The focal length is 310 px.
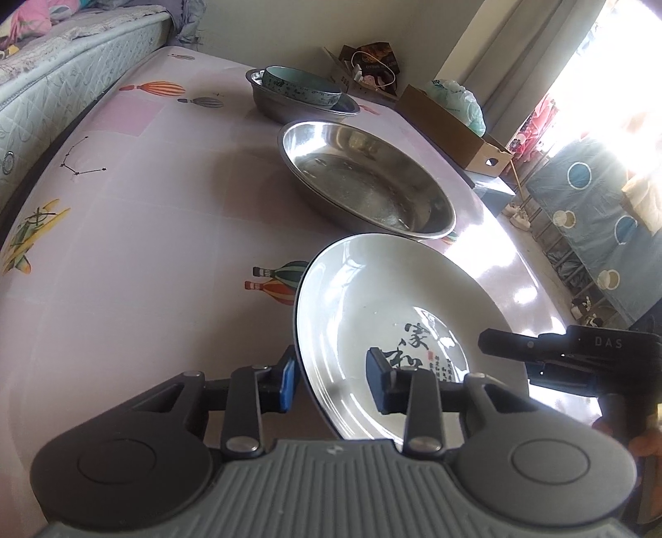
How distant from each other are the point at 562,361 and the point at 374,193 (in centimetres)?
25.3

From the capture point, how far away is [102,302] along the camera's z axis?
139 mm

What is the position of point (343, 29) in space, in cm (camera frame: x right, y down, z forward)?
(5.8, -150.2, 137.6)

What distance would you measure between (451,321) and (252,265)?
0.150 m

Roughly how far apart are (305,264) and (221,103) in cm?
29.0

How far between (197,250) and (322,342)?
10.4 cm

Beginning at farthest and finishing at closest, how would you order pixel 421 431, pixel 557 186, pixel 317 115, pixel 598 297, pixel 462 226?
pixel 557 186
pixel 598 297
pixel 462 226
pixel 317 115
pixel 421 431

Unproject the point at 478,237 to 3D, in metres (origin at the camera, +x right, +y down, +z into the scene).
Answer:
(0.200, -0.063, 0.391)

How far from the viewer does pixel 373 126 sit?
50.3 cm

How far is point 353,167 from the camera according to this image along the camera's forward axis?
34.6 centimetres

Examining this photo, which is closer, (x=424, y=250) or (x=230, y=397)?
(x=230, y=397)

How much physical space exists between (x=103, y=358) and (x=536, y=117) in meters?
2.754

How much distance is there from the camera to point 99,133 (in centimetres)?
21.4

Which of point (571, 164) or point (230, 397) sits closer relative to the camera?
point (230, 397)

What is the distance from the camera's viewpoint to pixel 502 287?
0.336 metres

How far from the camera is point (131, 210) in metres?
0.185

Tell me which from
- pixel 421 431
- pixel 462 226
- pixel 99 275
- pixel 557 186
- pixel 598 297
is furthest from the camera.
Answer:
pixel 557 186

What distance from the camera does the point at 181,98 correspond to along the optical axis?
12.50 inches

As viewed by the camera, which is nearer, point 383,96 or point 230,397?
point 230,397

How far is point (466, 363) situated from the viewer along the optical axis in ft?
0.673

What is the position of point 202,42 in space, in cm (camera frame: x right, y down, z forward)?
(-75.9, -138.9, 126.3)

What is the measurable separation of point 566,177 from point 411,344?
2399 millimetres

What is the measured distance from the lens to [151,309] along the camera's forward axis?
0.153 m
